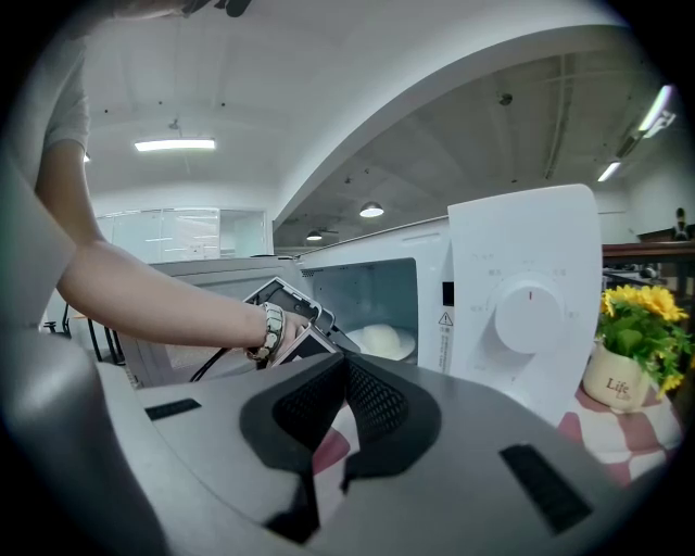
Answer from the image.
Now find how far point x=373, y=204 is from point x=389, y=186. Report lengths in cm. A rough figure will do. Don't use digits.
one hundred ninety-two centimetres
Now find how far point x=442, y=269 is from point x=266, y=248. Report lengths in cm. A rough figure will do. Don't use digits.
three hundred fifty-eight centimetres
Now find how far point x=468, y=180 is from point x=380, y=165. Report lengths in cm. A rough figure will do. Don't use digits.
two hundred ninety-nine centimetres
